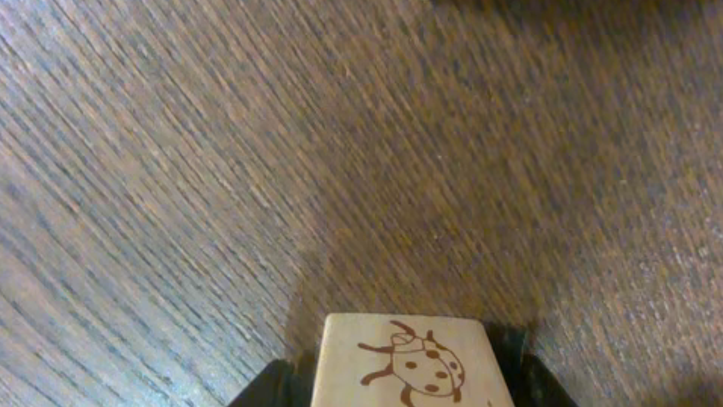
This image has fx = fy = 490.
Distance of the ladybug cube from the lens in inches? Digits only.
3.1
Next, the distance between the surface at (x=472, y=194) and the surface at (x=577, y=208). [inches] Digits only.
0.8
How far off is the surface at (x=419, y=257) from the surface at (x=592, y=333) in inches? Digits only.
1.5
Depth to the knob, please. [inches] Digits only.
not found
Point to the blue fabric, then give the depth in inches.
not found
